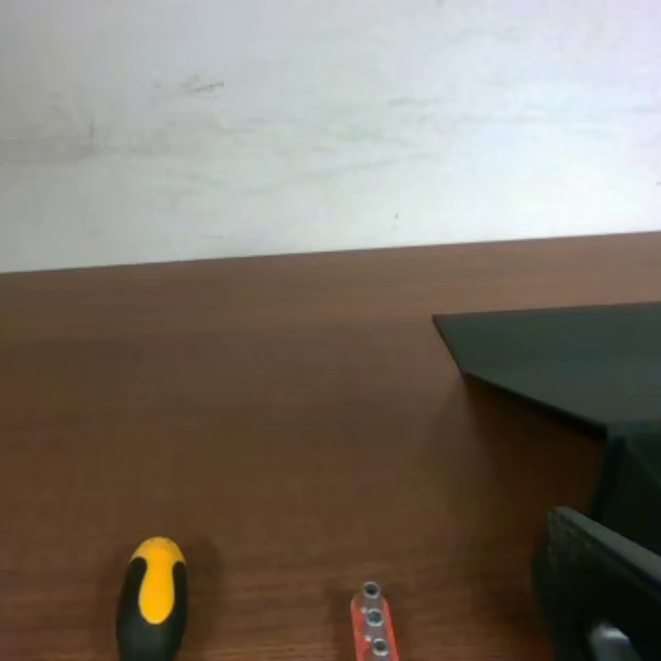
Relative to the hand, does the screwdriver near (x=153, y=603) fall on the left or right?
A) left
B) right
A) left
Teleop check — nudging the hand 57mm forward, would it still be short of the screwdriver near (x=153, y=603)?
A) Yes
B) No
A) Yes
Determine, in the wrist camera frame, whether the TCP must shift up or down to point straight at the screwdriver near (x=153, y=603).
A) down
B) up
A) down
